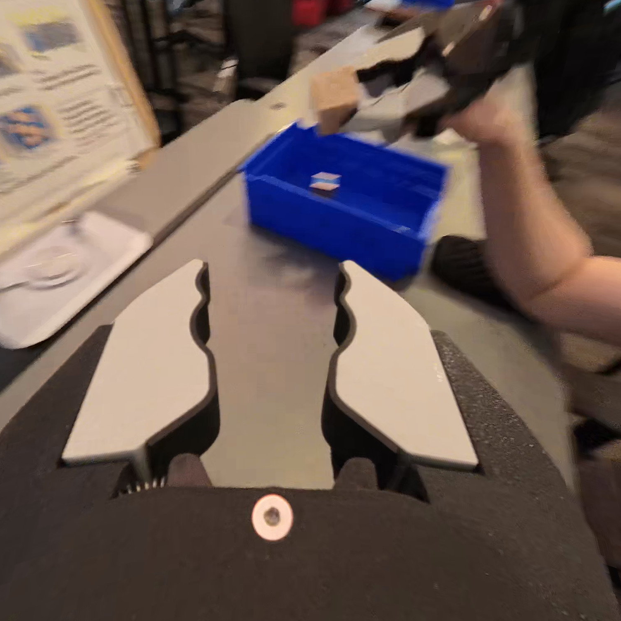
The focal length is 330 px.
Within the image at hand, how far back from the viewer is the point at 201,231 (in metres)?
0.522

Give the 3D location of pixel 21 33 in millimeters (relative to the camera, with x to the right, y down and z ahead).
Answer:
(-259, -247, 253)

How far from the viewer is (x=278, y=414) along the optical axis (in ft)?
1.232

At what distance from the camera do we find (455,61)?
0.283 metres

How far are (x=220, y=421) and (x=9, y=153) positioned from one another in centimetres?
32.7

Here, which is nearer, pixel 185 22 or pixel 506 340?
pixel 506 340

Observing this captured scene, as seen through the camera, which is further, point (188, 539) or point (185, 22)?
point (185, 22)

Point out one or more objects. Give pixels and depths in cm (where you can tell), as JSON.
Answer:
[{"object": "table", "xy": [257, 381], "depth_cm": 39.3}, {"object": "blue bin", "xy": [343, 196]}]

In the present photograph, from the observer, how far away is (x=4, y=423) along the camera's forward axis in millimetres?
315

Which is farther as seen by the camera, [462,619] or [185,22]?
[185,22]

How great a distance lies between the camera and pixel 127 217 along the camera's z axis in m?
0.509

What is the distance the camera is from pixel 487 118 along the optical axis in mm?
329

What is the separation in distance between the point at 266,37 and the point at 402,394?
165.8 cm

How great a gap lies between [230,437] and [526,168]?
430 mm

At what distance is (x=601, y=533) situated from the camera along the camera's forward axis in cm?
39.1

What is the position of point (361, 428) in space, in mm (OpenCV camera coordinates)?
(10, 24, 71)

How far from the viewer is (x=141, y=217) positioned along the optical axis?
517 millimetres

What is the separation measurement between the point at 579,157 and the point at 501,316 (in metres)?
2.873
